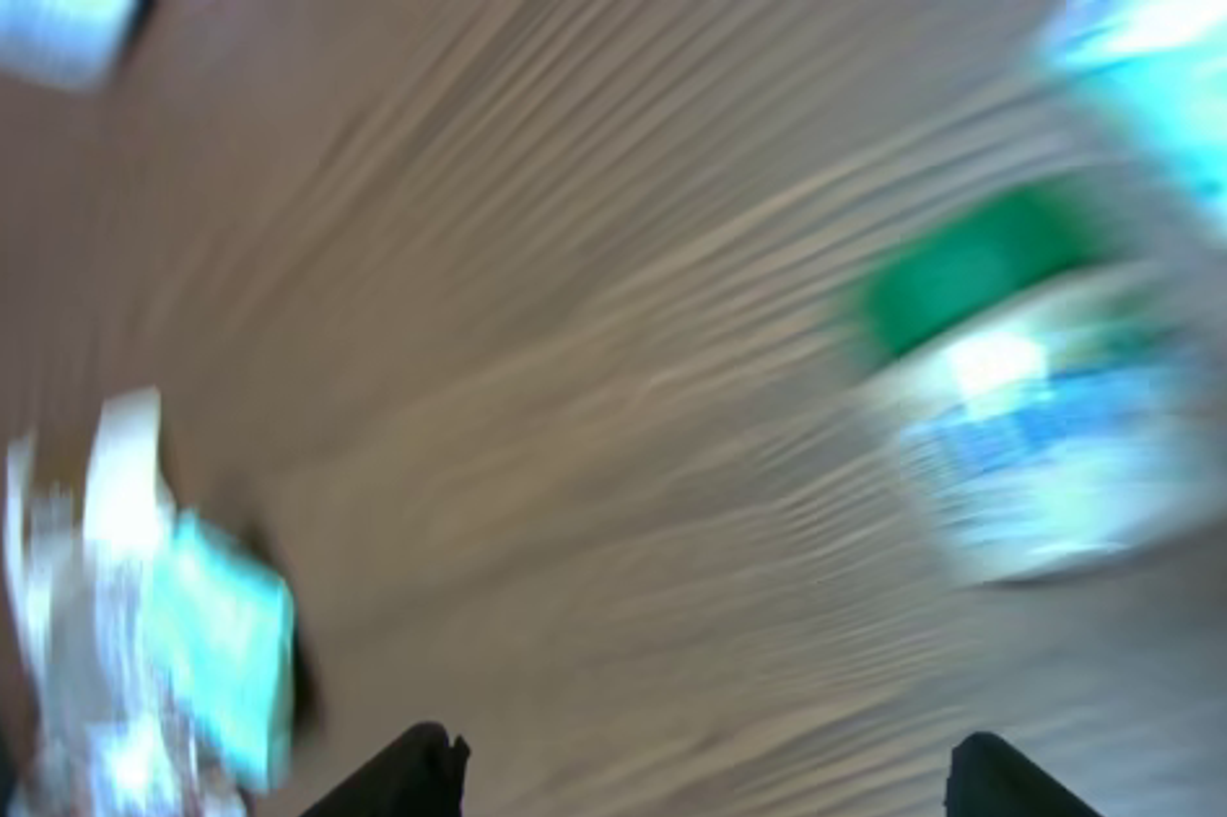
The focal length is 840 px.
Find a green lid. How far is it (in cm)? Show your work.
Position in the image: (1025, 237)
Edges: (862, 315), (1085, 215)
Span in the image = sqrt((1085 - 862)^2 + (315 - 215)^2) = 244 px
Real span: about 6.8 cm
Depth = focal length * real span / span in the image = 840 * 6.8 / 244 = 23.4 cm
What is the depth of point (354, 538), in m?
0.379
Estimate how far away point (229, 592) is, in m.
0.389
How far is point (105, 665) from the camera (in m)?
0.433
